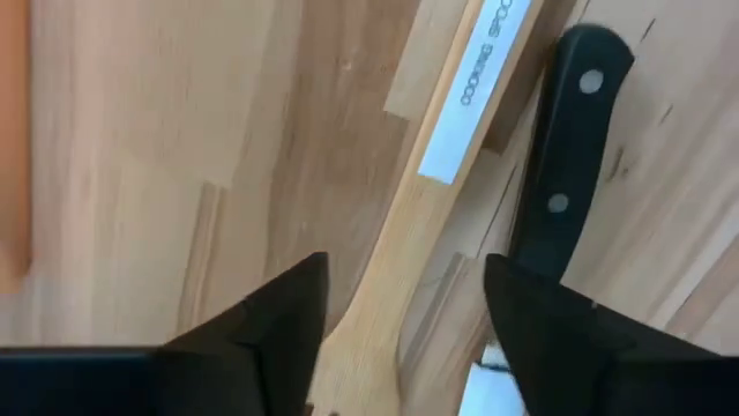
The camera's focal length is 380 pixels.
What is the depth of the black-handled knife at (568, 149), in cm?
10.7
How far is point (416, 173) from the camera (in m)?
0.118
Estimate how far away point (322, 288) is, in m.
0.098
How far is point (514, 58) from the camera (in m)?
0.108
